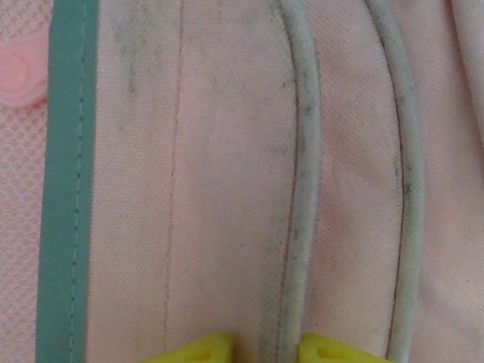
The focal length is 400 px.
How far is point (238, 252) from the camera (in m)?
0.087
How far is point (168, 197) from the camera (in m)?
0.090
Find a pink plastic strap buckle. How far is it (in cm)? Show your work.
Position in the image: (14, 66)
Opposite edges: (15, 39), (15, 106)
Size in pixels = 106 - 39 = 67 px
True size ≈ 1.5 cm
Distance = focal length · true size / size in pixels = 400 · 1.5 / 67 = 9.0 cm
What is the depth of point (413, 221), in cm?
10.1
